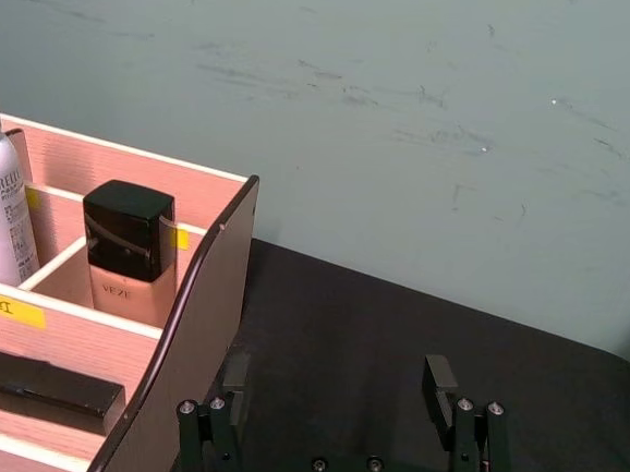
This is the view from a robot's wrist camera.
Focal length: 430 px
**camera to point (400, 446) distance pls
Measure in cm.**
Somewhere near 28.8 cm.

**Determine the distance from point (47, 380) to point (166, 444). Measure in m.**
~0.067 m

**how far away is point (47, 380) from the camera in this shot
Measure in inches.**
Close to 8.3 in.

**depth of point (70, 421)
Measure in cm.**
Looks like 21.1 cm.

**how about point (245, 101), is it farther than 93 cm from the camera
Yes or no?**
No.

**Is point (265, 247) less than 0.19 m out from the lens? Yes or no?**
No.

